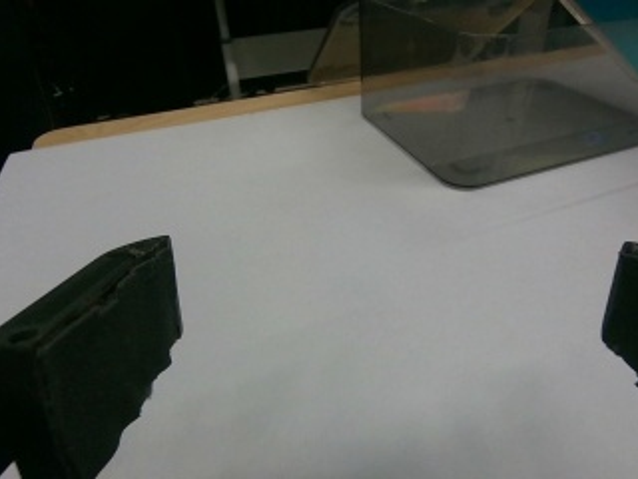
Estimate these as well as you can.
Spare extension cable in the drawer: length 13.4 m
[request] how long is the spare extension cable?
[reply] The spare extension cable is 13.4 m long.
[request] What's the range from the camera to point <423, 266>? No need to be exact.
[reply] 23cm
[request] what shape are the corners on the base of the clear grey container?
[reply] The near corner of its base is rounded.
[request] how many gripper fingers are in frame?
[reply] Two fingers
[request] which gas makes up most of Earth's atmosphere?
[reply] Nitrogen
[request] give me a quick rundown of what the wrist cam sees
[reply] A white surface fills most of the view, with a wooden edge behind it and a dark background. A see-through smoky grey container sits toward the upper right. Dark gripper fingers with worn edges show at the left and right.
